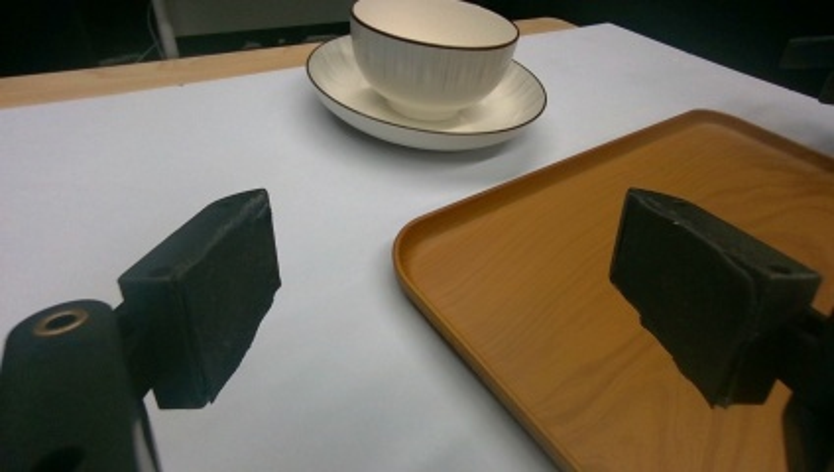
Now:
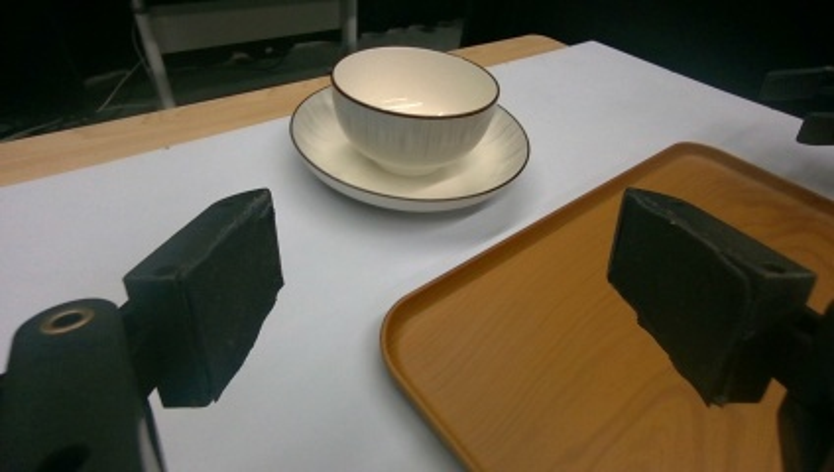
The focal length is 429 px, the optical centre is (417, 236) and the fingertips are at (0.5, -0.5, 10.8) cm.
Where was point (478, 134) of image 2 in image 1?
[495, 79]
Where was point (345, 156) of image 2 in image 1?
[362, 100]
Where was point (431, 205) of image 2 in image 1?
[446, 140]
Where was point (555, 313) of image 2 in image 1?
[567, 249]
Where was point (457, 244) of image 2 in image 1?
[471, 182]
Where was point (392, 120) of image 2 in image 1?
[410, 52]
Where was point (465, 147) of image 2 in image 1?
[482, 91]
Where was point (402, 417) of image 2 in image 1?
[415, 328]
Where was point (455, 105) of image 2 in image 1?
[472, 41]
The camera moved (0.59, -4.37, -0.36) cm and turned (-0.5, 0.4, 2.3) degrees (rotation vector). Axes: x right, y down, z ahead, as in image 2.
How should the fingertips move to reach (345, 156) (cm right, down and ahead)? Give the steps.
Match in image 1: (362, 100)
Lens distortion: small
Without the rotation = (362, 100) rotated by (0.5, -0.4, -2.3) degrees = (353, 98)
Shift in y = 98 - 156 = -58 px
Pixels from centre = 98 - 236 = -138 px
Depth = (focal length * move down - pixels from centre * move ahead) / shift = (429 * (-4.37) - (-138) * (-0.36)) / (-58) = (-1874.73 - 49.68) / (-58) = -1924.41 / (-58) = 33.2 cm
Right of the camera = (x - centre x) * depth / focal length = (345 - 417) * 33.2 / 429 = -5.6 cm
Down from the camera = (y - centre y) * depth / focal length = (156 - 236) * 33.2 / 429 = -6.2 cm
Offset = (right, down, depth) - fingertips = (-5.6, -6.2, 33.2) - (0.5, -0.5, 10.8) = (-6.1, -5.7, 22.4) cm
Between the fingers? no
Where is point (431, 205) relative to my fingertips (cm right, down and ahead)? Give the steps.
Match in image 1: (446, 140)
Lens distortion: small
Without the rotation = (446, 140) rotated by (0.5, -0.4, -2.3) degrees = (439, 135)
Shift in y = 135 - 205 = -70 px
Pixels from centre = 135 - 236 = -101 px
Depth = (focal length * move down - pixels from centre * move ahead) / shift = (429 * (-4.37) - (-101) * (-0.36)) / (-70) = (-1874.73 - 36.36) / (-70) = -1911.09 / (-70) = 27.3 cm
Right of the camera = (x - centre x) * depth / focal length = (431 - 417) * 27.3 / 429 = 0.9 cm
Down from the camera = (y - centre y) * depth / focal length = (205 - 236) * 27.3 / 429 = -2.0 cm
Offset = (right, down, depth) - fingertips = (0.9, -2.0, 27.3) - (0.5, -0.5, 10.8) = (0.4, -1.5, 16.5) cm
Between the fingers? no
